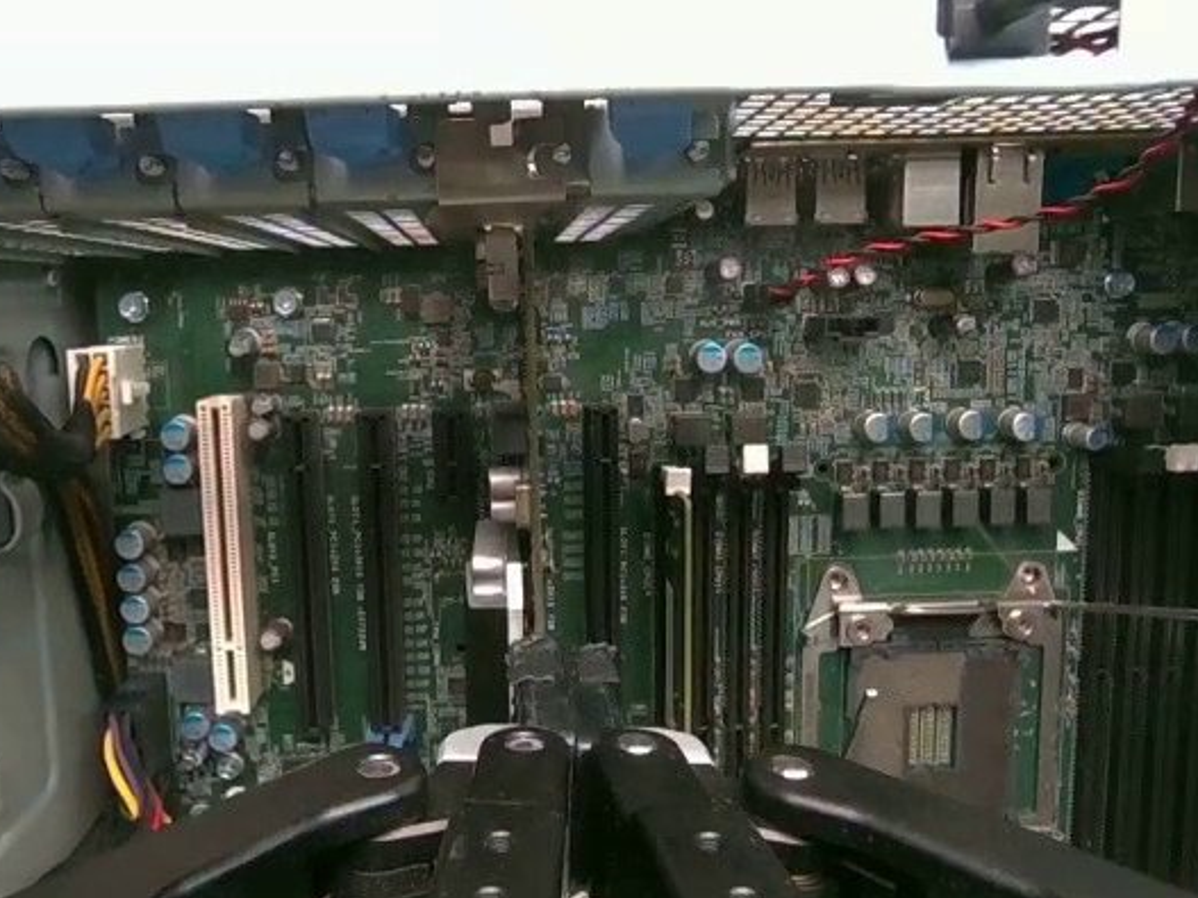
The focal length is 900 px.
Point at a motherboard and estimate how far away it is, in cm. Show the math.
Pixel: (771, 480)
Endpoints: (117, 498), (1090, 514)
Apparent size = √((1090 - 117)² + (514 - 498)²) = 973 px
True size ≈ 27.6 cm
Depth = focal length · true size / apparent size = 900 · 27.6 / 973 = 25.5 cm
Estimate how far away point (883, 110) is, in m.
0.18
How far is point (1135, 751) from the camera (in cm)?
26.1
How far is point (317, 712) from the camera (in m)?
0.26
